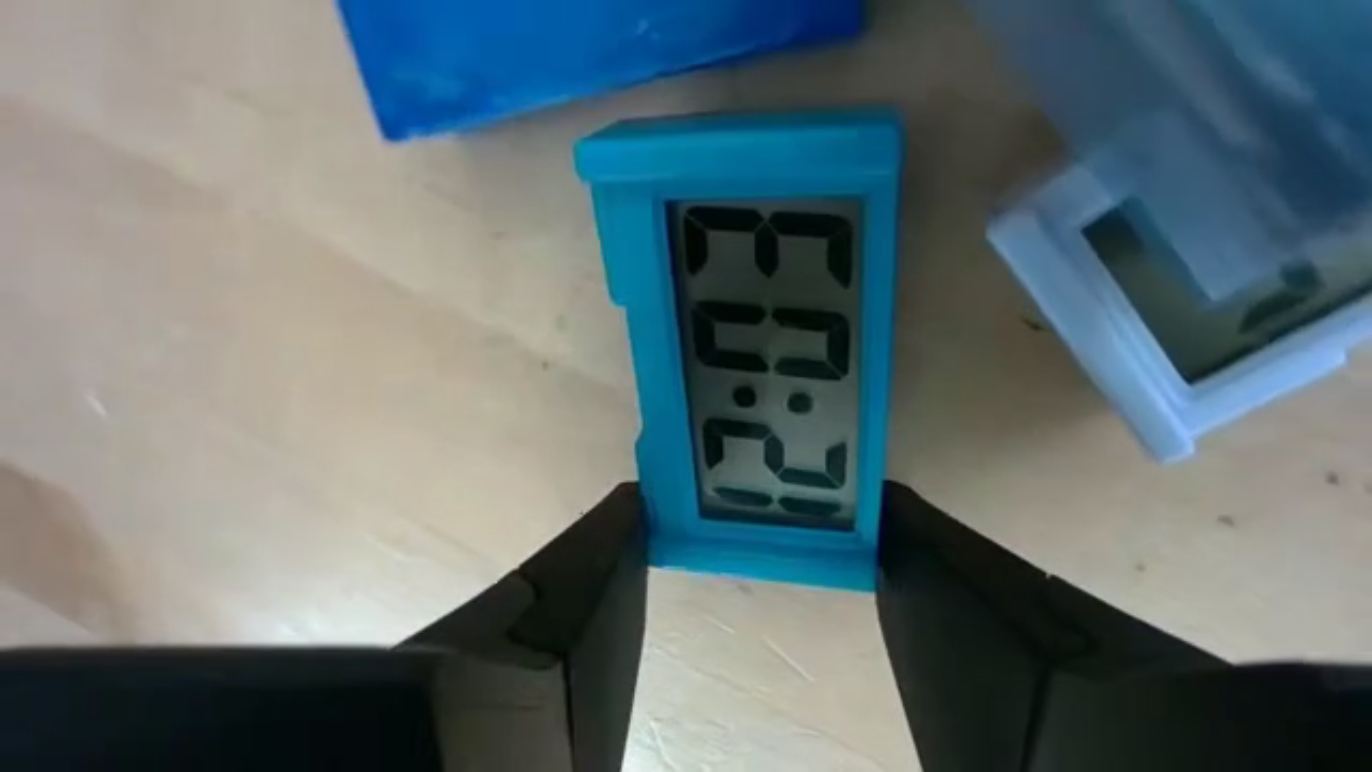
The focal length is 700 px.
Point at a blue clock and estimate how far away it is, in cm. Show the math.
Location: (762, 346)
Edge pixels: (738, 116), (738, 575)
Apparent size = 575 - 116 = 459 px
Actual size ≈ 5.8 cm
Distance from the camera = focal length * actual size / apparent size = 700 * 5.8 / 459 = 8.8 cm
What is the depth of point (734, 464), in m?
0.093
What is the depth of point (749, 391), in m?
0.088
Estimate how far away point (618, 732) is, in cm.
8.1
